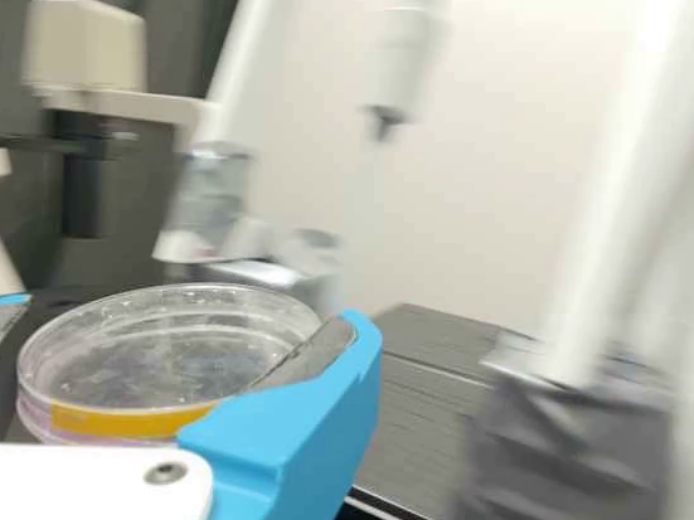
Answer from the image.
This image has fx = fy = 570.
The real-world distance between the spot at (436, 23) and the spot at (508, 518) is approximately 27.4 cm.
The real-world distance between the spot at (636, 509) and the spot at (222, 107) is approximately 35.8 cm.
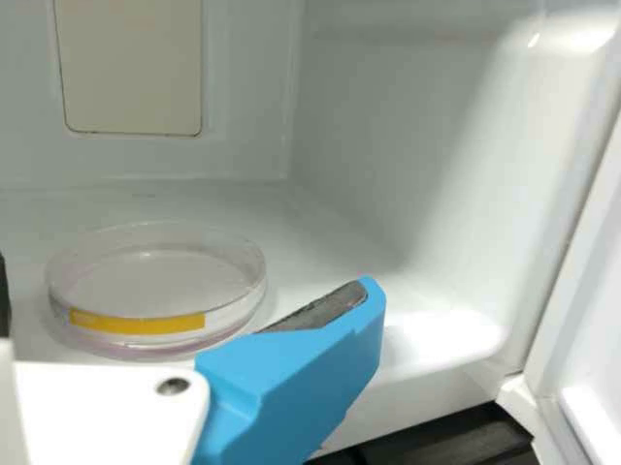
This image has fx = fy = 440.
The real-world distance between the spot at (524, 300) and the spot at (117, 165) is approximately 32.0 cm.
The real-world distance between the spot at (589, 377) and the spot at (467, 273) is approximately 6.9 cm.
